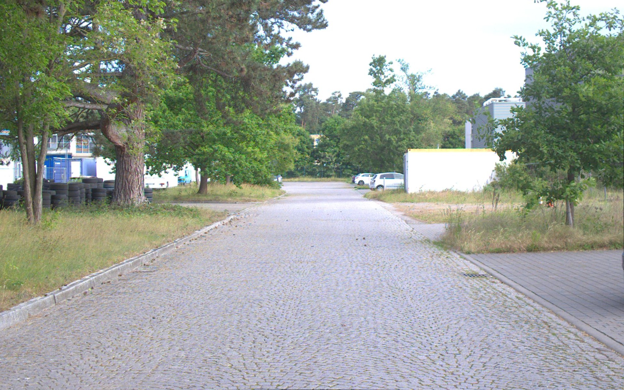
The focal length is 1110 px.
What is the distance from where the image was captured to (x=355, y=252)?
866 inches

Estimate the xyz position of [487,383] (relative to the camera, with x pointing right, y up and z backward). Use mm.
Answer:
(1334, -1432, -8360)

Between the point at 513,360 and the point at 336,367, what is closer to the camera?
the point at 336,367

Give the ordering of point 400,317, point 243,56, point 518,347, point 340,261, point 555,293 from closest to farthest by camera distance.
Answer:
point 518,347 < point 400,317 < point 555,293 < point 340,261 < point 243,56

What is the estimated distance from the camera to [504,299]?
14237 millimetres

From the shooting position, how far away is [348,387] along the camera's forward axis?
7.97 metres

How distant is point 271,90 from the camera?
39.2 m

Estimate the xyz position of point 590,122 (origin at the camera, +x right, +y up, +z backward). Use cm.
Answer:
(595, 146, -2368)

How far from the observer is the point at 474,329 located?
448 inches

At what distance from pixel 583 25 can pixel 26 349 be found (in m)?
16.6

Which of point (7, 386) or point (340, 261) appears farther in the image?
point (340, 261)

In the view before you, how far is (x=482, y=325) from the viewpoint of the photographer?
1165 centimetres

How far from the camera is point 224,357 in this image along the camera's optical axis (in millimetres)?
9288

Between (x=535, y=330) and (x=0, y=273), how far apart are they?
247 inches

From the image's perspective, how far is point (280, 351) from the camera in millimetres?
9645

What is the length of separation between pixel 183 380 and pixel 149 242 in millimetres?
14489

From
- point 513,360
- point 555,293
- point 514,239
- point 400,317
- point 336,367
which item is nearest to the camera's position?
point 336,367

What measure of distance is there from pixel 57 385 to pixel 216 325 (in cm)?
321

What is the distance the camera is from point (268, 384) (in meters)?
8.16

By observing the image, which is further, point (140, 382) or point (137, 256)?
point (137, 256)

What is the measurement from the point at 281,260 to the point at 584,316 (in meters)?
7.98

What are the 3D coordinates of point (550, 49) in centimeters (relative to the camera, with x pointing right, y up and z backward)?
(537, 314, -2484)

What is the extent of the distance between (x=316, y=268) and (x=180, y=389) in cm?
1055
